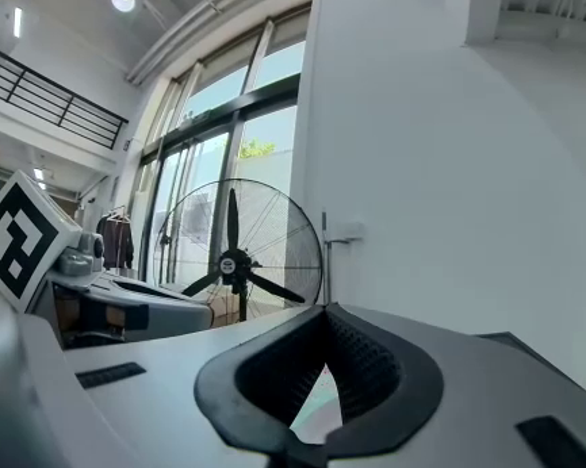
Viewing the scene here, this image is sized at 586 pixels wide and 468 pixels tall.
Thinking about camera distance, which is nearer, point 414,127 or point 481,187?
point 481,187

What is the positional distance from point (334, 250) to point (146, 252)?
2679 millimetres

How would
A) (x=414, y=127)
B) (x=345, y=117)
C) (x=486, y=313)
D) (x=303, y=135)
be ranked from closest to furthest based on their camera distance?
(x=486, y=313), (x=414, y=127), (x=345, y=117), (x=303, y=135)

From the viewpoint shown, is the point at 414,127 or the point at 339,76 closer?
the point at 414,127

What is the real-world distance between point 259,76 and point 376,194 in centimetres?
201.6

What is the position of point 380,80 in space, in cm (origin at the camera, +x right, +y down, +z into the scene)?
(47.8, -87.4, 89.1)

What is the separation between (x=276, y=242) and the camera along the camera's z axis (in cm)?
95.4

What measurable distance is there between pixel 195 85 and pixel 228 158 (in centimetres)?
219.7

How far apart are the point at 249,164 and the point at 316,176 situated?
0.933 m

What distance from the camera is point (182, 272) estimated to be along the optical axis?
81.31 inches

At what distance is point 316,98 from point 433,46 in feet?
2.705

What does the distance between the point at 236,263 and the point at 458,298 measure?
909mm

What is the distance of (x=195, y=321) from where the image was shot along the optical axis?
0.159m

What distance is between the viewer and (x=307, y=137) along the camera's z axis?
1.098 meters

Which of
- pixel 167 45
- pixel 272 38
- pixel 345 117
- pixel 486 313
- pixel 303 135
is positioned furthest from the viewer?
pixel 167 45

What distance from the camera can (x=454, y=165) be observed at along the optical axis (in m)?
0.687

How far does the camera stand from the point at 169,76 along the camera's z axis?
3.175 metres

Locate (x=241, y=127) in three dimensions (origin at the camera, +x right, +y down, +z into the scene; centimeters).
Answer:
(-54.1, -103.3, 186.8)

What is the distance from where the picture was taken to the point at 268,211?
966 mm

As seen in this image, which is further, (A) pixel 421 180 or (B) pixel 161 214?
(B) pixel 161 214

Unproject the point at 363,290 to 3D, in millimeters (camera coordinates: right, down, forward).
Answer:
(302, 255, 862)

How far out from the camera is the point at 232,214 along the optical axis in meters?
0.881

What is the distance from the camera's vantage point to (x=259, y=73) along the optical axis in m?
1.900
